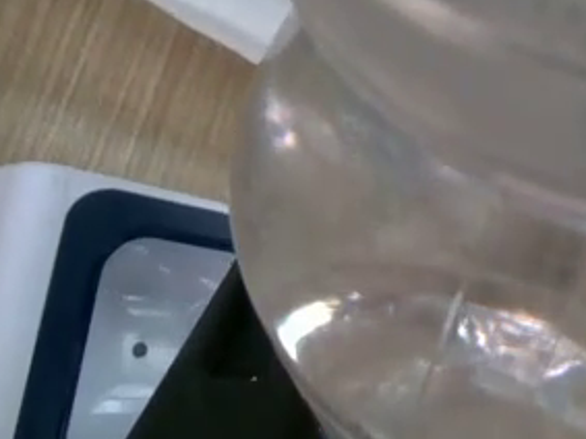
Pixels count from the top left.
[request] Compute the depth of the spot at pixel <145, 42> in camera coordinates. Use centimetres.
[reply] 26.2 cm
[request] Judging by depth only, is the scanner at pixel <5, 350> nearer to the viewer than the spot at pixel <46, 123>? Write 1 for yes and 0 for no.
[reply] 1
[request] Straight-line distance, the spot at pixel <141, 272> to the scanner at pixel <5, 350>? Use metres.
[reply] 0.038 m
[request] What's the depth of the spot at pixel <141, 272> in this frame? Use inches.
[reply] 8.0 in
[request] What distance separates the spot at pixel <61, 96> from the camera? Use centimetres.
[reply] 24.5 cm
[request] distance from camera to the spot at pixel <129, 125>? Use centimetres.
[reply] 25.7 cm
